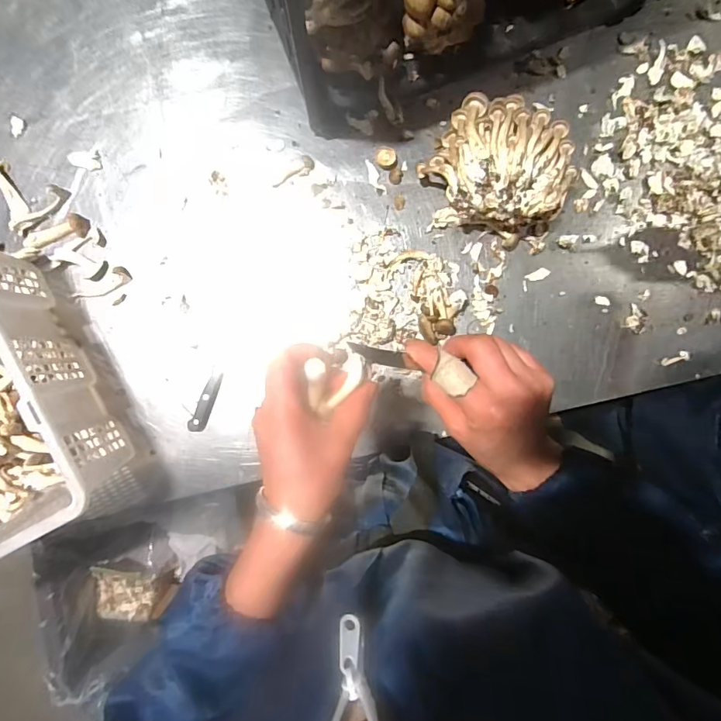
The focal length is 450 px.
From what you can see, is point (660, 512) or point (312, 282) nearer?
point (660, 512)

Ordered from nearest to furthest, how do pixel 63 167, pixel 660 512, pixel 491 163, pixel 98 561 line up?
pixel 660 512 < pixel 491 163 < pixel 63 167 < pixel 98 561

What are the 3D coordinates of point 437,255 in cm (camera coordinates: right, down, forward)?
(10.7, -14.6, 62.1)

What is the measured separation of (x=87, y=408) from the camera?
61.3cm

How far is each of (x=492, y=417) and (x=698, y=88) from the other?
65.3 cm

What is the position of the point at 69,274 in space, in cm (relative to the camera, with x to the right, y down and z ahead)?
(-39.6, -11.8, 60.8)

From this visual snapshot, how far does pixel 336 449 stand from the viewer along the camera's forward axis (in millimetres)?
313

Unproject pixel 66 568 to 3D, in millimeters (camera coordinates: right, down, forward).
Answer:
(-596, 421, 915)

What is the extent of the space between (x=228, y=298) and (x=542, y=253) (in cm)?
44.5

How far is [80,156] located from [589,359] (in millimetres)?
765

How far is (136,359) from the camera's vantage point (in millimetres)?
629

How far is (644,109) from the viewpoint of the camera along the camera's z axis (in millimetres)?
627

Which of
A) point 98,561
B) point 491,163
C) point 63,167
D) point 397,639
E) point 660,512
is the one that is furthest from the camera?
point 98,561

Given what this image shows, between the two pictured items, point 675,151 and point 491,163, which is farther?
point 675,151

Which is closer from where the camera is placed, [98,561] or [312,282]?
[312,282]

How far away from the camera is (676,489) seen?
28.86 inches

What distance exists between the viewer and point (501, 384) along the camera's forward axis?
31.8 centimetres

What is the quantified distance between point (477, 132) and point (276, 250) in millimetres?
299

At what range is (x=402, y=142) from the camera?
625 mm

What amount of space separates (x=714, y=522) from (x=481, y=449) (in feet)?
1.879

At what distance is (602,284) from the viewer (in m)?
0.630

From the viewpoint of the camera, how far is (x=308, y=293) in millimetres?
625

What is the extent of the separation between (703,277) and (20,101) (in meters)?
0.990
